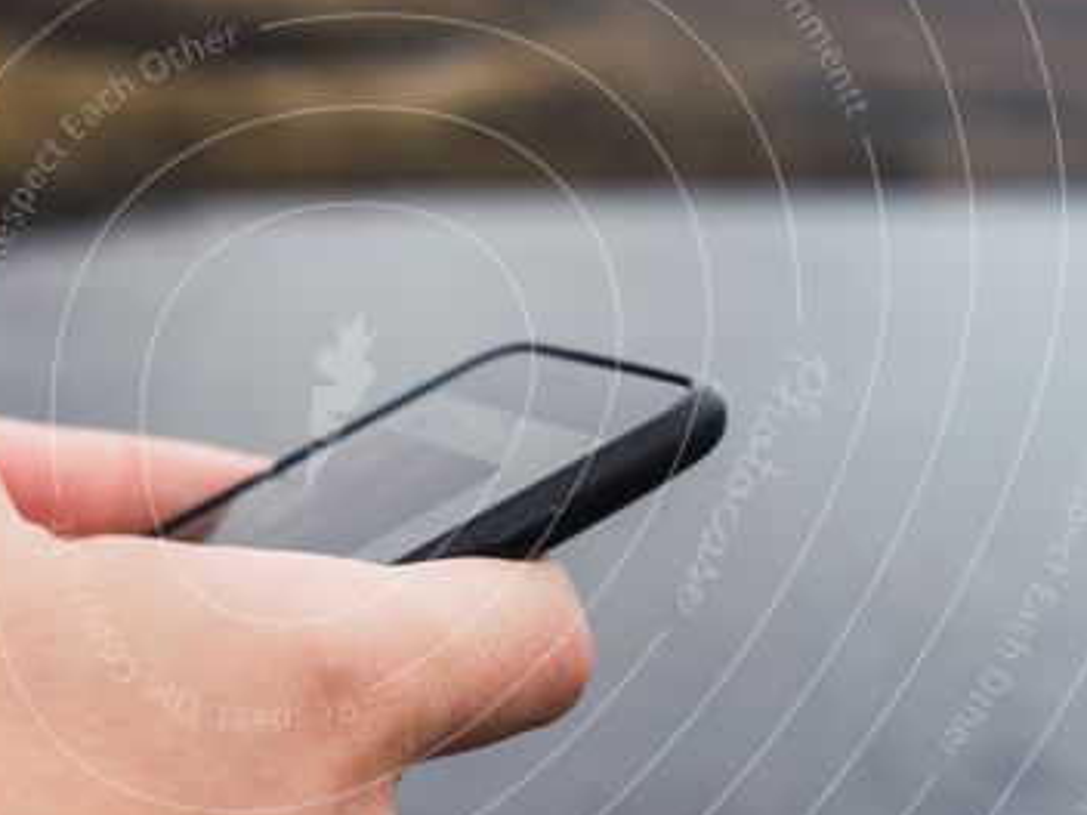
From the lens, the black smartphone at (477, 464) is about 45.2 centimeters away.
